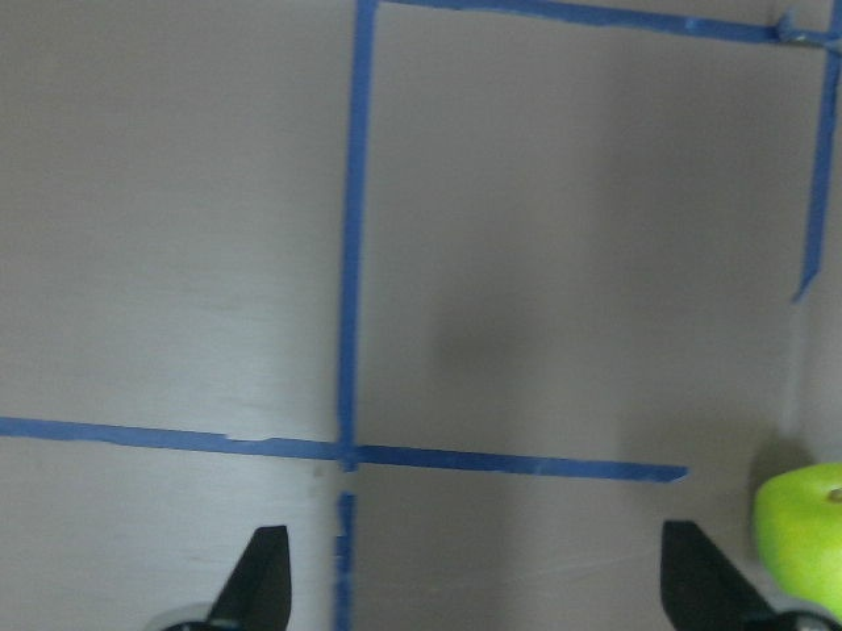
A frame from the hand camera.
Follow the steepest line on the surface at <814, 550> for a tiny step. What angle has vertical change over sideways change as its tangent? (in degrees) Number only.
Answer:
56
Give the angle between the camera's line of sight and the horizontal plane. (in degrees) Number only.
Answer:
86
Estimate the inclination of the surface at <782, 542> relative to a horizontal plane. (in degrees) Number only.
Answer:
77
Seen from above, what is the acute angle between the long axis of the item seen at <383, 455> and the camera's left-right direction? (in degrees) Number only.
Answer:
4
